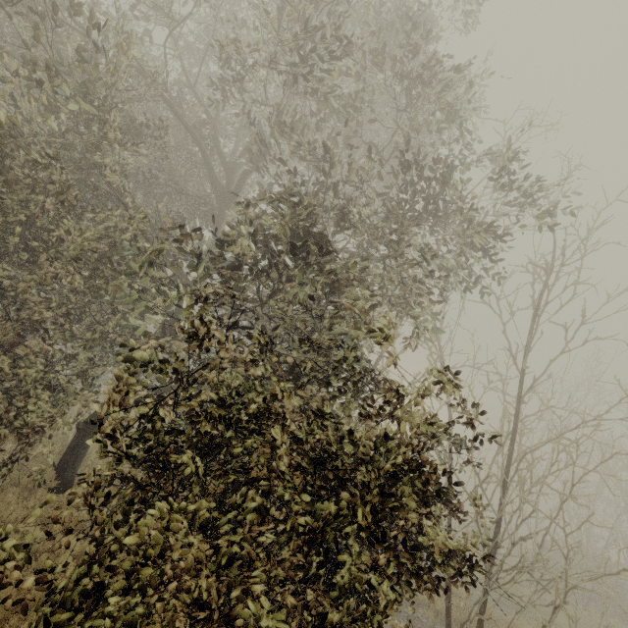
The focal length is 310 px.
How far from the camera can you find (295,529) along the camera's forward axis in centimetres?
186

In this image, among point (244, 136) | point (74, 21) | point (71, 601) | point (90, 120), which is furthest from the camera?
point (244, 136)

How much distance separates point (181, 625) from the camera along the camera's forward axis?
6.63 ft

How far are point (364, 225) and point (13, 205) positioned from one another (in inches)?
217

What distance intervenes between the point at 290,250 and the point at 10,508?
6.65 metres

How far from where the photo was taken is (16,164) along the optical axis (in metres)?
4.79

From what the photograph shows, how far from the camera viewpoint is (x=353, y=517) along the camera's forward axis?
178 cm

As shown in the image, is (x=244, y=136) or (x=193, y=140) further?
(x=244, y=136)

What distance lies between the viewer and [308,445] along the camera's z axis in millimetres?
2588

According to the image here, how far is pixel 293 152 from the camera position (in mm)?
6434

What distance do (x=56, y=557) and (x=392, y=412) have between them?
250 inches

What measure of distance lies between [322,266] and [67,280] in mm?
3865

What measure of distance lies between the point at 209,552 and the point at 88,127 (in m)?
6.88

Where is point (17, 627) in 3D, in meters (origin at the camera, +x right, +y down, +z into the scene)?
(-3.46, 3.65, 3.66)

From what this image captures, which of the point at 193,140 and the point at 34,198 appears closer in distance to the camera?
the point at 34,198

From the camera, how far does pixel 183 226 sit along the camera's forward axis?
13.3ft

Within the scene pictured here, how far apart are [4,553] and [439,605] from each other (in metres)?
11.1

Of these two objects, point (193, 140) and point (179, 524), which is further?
point (193, 140)

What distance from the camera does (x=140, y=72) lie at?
773 cm

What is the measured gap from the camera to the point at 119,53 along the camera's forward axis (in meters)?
5.58

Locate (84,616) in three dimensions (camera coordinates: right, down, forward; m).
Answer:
(-1.47, 1.95, 2.02)

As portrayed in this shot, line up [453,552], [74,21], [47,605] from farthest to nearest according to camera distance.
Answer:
[74,21]
[47,605]
[453,552]

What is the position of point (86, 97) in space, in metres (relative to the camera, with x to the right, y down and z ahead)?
(-3.94, -3.75, 5.45)
